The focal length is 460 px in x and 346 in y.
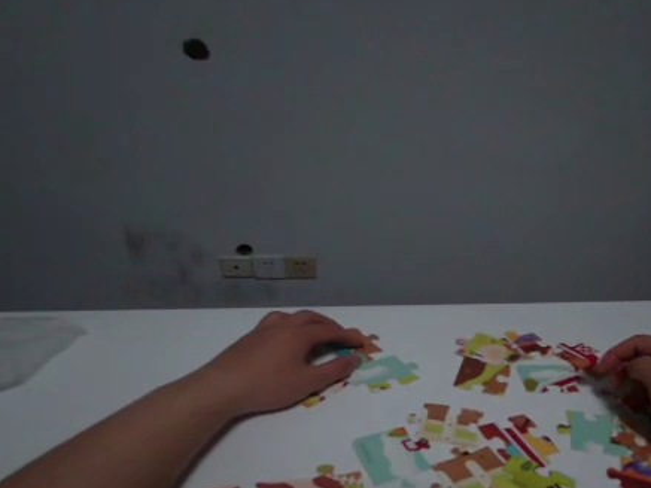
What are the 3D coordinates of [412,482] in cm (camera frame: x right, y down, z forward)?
(5.6, 21.5, 27.1)

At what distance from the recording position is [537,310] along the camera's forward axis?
514mm

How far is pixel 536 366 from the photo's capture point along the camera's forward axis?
393 mm

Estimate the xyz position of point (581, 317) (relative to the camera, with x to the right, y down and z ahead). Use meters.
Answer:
(0.299, 0.105, 0.490)

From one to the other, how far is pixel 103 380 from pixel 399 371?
25.1 centimetres

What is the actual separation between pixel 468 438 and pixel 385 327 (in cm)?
19.1

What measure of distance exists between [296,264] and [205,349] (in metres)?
0.931

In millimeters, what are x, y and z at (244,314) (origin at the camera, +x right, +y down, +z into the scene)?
(-86, 103, 517)

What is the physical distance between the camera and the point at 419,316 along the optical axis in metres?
0.501

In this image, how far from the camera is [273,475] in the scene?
0.287m

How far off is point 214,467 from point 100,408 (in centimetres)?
12.7

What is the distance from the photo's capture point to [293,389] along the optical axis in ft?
1.150

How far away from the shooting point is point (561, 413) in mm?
328

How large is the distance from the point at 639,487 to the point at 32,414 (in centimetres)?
46.6

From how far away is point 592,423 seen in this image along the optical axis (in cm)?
31.3

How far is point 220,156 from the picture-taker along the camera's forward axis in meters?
1.570

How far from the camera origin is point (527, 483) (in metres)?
0.258

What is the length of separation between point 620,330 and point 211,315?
45.2cm
